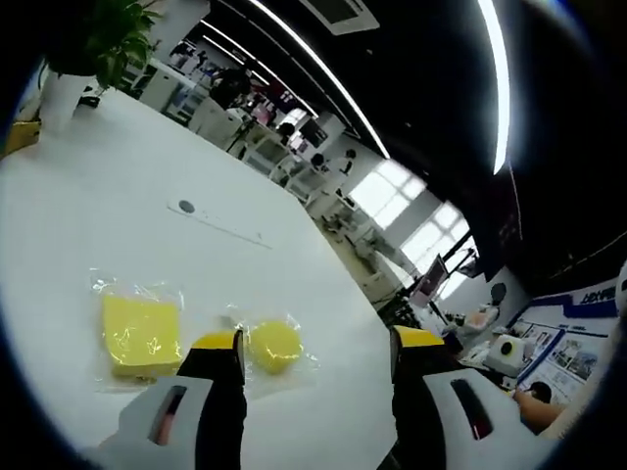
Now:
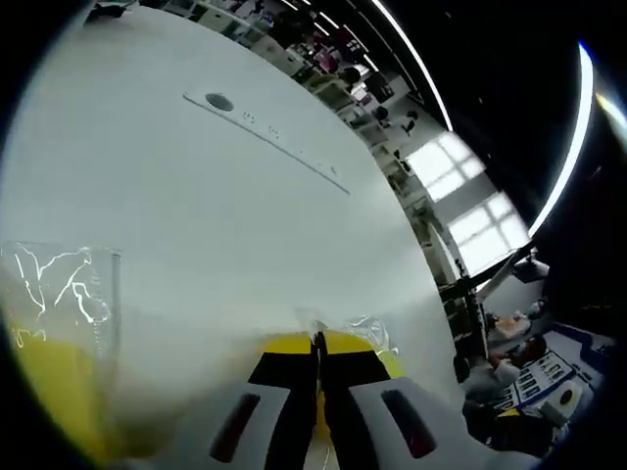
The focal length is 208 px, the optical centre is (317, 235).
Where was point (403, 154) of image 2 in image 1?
[345, 191]
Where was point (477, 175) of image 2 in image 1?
[420, 194]
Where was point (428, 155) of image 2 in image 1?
[370, 186]
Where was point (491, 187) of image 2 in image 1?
[435, 201]
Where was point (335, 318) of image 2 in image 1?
[264, 316]
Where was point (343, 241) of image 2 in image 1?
[268, 279]
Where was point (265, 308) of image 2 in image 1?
[228, 309]
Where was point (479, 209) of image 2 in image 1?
[428, 223]
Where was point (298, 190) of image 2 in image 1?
[238, 255]
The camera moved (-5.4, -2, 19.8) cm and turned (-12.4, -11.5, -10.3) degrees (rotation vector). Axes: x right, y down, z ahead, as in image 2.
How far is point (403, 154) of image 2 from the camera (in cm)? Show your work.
Same point in image 1: (345, 191)
Lens distortion: too large to triangulate
Depth by eye ~ 520.3 cm
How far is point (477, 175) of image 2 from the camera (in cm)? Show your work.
Same point in image 1: (420, 194)
Lens distortion: too large to triangulate
Depth by eye ~ 381.4 cm
